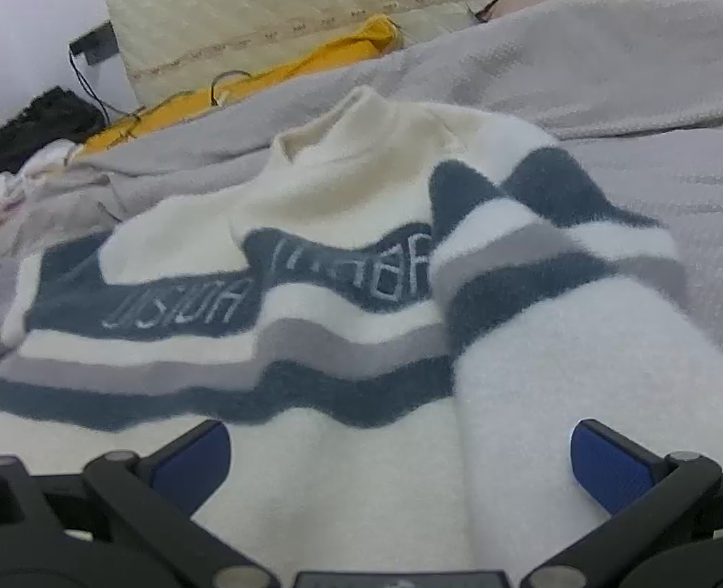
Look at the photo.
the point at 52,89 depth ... 1240mm
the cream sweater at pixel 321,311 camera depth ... 299mm
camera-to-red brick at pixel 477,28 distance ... Not in this picture
